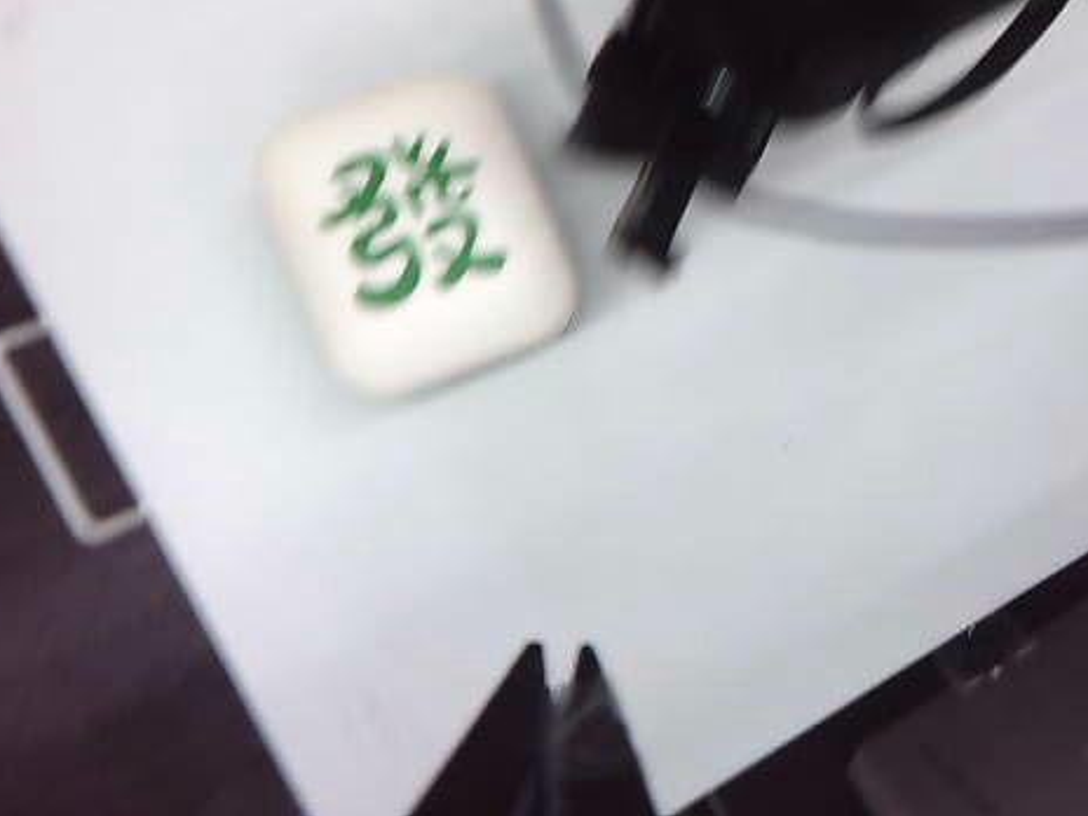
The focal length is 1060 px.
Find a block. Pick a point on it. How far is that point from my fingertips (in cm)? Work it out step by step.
Where the fingertips would meet: pixel (553, 685), depth: about 9.5 cm
Block: pixel (420, 240), depth: about 33.4 cm
Forward = object depth - fingertip depth = 33.4 - 9.5 = 23.9 cm
Right of the fingertips: about -6.5 cm
Down from the fingertips: about -4.4 cm
Straight-line distance = sqrt(forward^2 + right^2 + down^2) = sqrt(23.9^2 + (-6.5)^2 + (-4.4)^2) = 25.2 cm
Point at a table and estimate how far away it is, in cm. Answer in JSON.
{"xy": [873, 399], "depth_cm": 41.0}
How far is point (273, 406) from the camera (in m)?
0.392
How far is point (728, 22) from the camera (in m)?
0.279
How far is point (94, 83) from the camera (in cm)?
40.4
